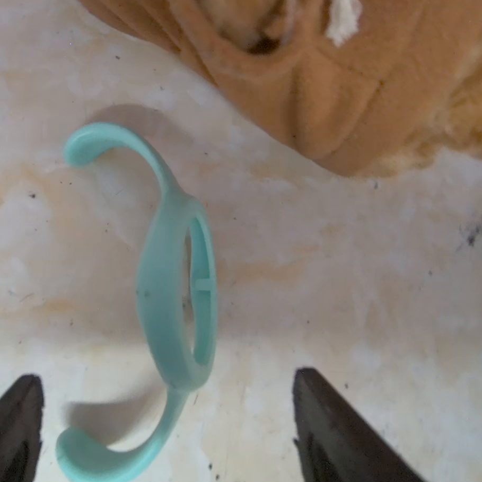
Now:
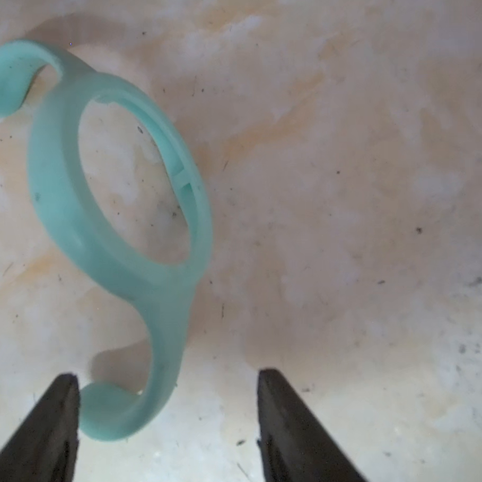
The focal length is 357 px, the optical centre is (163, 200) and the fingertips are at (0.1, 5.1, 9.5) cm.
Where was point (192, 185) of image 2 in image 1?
[211, 294]
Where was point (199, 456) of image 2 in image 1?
out of view
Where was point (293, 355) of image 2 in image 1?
[236, 452]
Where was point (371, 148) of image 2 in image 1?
[333, 313]
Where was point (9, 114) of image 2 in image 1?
[77, 165]
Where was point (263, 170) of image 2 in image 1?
[258, 298]
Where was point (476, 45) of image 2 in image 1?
[413, 271]
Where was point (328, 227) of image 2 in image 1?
[289, 360]
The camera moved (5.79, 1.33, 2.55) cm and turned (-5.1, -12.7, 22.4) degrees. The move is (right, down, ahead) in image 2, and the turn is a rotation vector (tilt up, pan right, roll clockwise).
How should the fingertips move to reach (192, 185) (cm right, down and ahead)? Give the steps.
Same point in image 1: (211, 294)
Lens distortion: small
Corrected for the turn = (211, 294) rotated by (5.1, 12.7, -22.4) degrees = (320, 224)
Parallax in x = 320 - 192 = 128 px
Pixels from centre = 320 - 163 = 157 px
Depth = (focal length × move right - pixels from centre × move ahead) / parallax = (357 × 5.79 - 157 × 2.55) / 128 = (2067.03 - 400.35) / 128 = 1666.68 / 128 = 13.0 cm
Right of the camera = (x - centre x) × depth / focal length = (192 - 163) × 13.0 / 357 = 1.1 cm
Down from the camera = (y - centre y) × depth / focal length = (185 - 200) × 13.0 / 357 = -0.5 cm
From the fingertips = (right, down, depth) - fingertips = (1.1, -0.5, 13.0) - (0.1, 5.1, 9.5) = (1.0, -5.6, 3.5) cm
Between the fingers? no
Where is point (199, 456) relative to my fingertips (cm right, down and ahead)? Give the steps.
Same point in image 1: out of view, so can't triangulate
Depth by eye ≈ 13.4 cm
Right of the camera ≈ 1.3 cm
Down from the camera ≈ 9.0 cm
From the fingertips = (right, down, depth) - fingertips = (1.3, 9.0, 13.4) - (0.1, 5.1, 9.5) = (1.2, 3.9, 3.9) cm
Between the fingers? no
